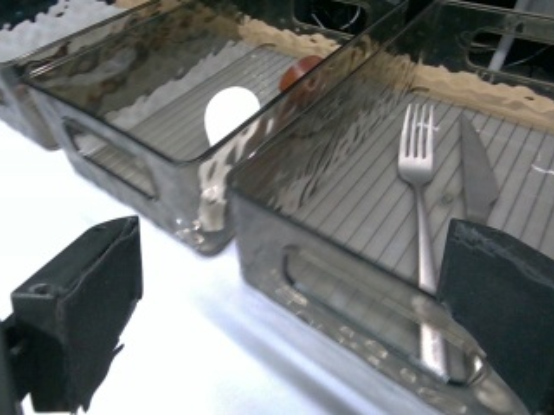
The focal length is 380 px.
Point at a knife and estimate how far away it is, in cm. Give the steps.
Position in the image: (478, 170)
Opposite edges: (463, 170), (492, 168)
Apparent size = √((492 - 463)² + (170 - 168)²) = 29 px
Physical size ≈ 2.1 cm
Distance from the camera = focal length · physical size / apparent size = 380 · 2.1 / 29 = 27.5 cm
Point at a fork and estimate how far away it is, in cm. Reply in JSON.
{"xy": [414, 156], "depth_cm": 27.3}
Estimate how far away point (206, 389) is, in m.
0.179
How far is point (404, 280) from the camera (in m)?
0.129
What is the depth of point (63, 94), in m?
0.283
